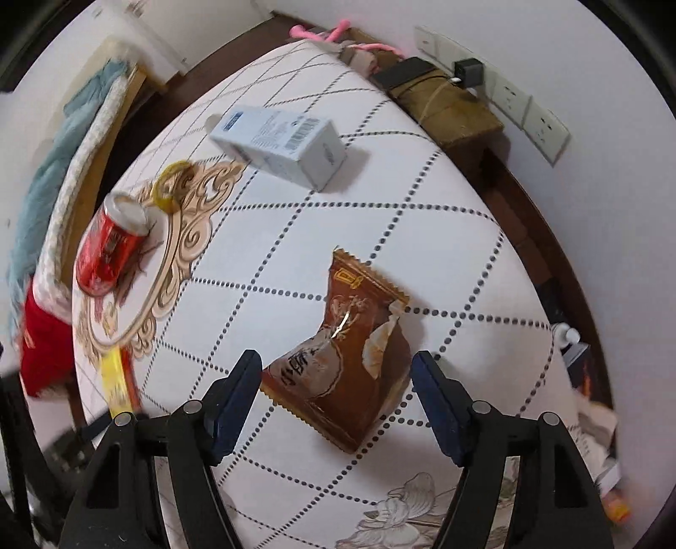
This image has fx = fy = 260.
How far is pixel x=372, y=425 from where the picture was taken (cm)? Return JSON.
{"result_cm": 11.8}
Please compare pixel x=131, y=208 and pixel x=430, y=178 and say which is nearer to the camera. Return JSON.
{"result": "pixel x=430, y=178"}
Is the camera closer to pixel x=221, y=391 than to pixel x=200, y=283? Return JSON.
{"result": true}
